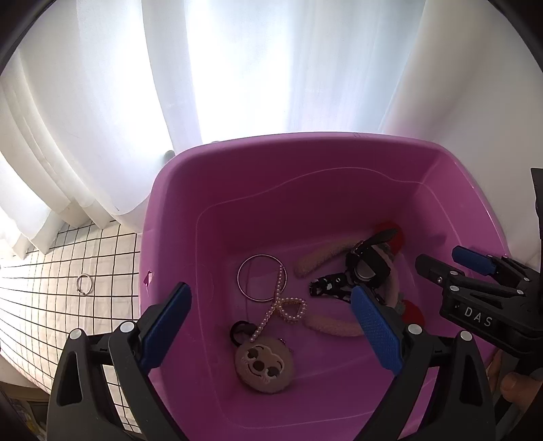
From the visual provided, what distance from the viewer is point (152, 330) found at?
6.8 centimetres

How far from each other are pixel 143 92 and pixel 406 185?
384 millimetres

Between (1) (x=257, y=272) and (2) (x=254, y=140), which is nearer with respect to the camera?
(2) (x=254, y=140)

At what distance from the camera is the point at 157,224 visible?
0.400 ft

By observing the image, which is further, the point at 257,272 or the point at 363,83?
the point at 257,272

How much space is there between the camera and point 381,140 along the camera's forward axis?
0.598 ft

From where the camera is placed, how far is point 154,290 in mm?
101

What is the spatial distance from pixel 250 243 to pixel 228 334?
125 mm

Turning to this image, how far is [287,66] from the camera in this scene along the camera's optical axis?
0.599ft

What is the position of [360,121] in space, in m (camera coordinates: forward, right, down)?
(0.226, 0.115, -0.137)

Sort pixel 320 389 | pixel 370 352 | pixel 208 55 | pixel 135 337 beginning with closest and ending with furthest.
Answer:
1. pixel 135 337
2. pixel 208 55
3. pixel 320 389
4. pixel 370 352

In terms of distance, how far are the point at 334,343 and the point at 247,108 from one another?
1.088 ft

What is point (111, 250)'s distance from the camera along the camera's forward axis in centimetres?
30.0

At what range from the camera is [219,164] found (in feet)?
0.556

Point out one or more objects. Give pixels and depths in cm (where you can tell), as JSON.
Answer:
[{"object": "checked cloth", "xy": [41, 305]}, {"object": "tub", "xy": [238, 162], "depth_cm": 17.4}]

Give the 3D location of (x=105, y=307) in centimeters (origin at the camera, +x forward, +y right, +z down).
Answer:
(24.9, -28.1, 13.5)

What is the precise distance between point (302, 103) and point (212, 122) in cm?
11.8

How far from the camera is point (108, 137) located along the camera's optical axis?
0.170 m
